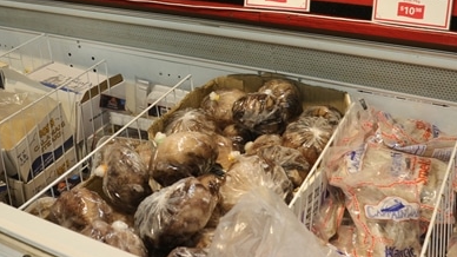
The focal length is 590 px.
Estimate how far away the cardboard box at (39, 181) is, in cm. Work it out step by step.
Edges: (9, 193), (77, 160)
True size ≈ 22.2 cm
Apparent size = √((77 − 9)² + (193 − 160)²) = 76 px
Distance from the camera = focal length × true size / apparent size = 590 × 22.2 / 76 = 172.3 cm
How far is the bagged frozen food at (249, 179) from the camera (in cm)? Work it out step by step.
Edges: (219, 189), (291, 188)
True size ≈ 16.1 cm
Apparent size = √((291 − 219)² + (189 − 188)²) = 72 px
Distance from the camera = focal length × true size / apparent size = 590 × 16.1 / 72 = 131.9 cm
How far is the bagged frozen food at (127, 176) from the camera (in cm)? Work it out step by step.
Edges: (127, 139), (127, 213)
True size ≈ 17.6 cm
Apparent size = 213 − 139 = 74 px
Distance from the camera = focal length × true size / apparent size = 590 × 17.6 / 74 = 140.3 cm
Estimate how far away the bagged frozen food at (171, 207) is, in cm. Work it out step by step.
Edges: (134, 225), (219, 180)
True size ≈ 20.1 cm
Apparent size = √((219 − 134)² + (225 − 180)²) = 96 px
Distance from the camera = focal length × true size / apparent size = 590 × 20.1 / 96 = 123.5 cm
